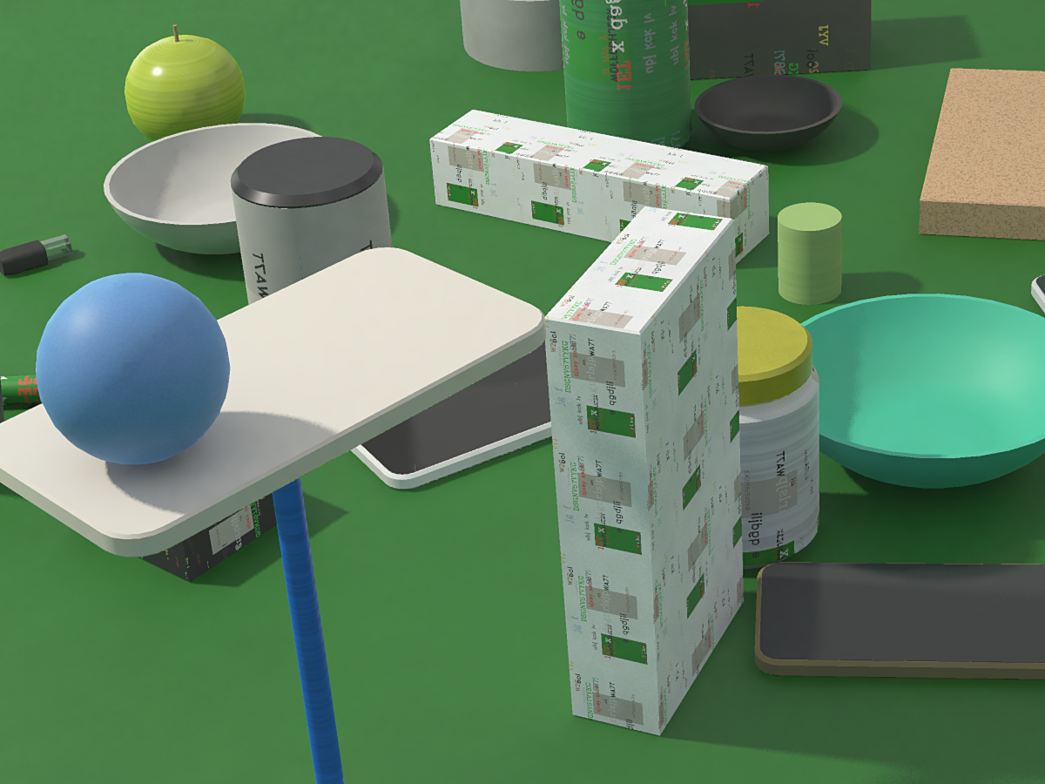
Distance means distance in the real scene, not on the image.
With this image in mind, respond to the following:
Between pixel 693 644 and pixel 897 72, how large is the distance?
0.622 metres

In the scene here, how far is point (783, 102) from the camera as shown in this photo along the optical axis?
1.344m

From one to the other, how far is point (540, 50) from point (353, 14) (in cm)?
18.1

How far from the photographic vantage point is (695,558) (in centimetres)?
86.1

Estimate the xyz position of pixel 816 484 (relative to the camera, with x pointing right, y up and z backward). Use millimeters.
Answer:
(125, -39, -945)

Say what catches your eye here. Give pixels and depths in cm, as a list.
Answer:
- plug (33, 254): 123.6 cm
- ball (132, 368): 63.2 cm

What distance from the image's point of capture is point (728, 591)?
907 mm

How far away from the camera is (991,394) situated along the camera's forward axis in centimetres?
104.2

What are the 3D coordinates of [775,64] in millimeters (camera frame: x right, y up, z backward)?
(159, 207, -1400)

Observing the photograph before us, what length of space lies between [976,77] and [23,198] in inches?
22.55

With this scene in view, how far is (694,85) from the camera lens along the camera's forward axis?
140.0cm

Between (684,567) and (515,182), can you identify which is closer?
(684,567)

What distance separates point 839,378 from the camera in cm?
105.0

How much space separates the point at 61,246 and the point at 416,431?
303 millimetres

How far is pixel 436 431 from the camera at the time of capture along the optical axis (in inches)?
41.24

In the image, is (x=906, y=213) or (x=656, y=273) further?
(x=906, y=213)

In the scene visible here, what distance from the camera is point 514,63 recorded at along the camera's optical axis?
143.9cm

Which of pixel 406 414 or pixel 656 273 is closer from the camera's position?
pixel 406 414
